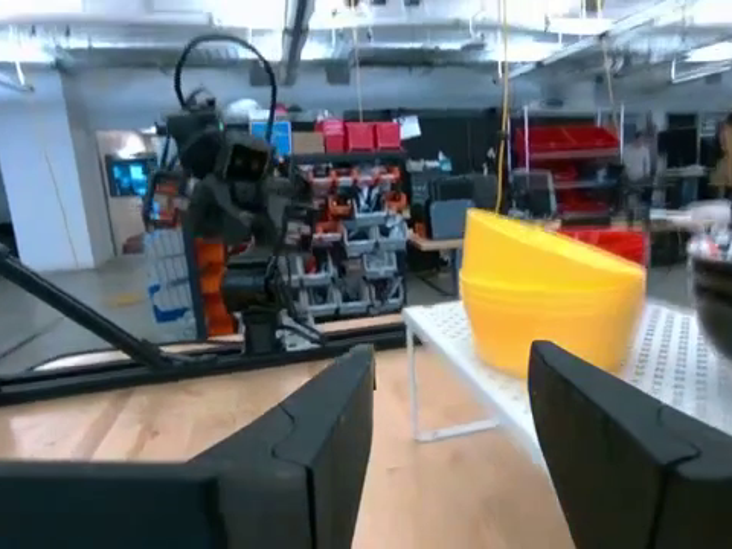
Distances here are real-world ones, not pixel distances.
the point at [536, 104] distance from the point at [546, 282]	518 cm
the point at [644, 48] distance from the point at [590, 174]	141 cm
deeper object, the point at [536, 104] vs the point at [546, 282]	The point at [536, 104]
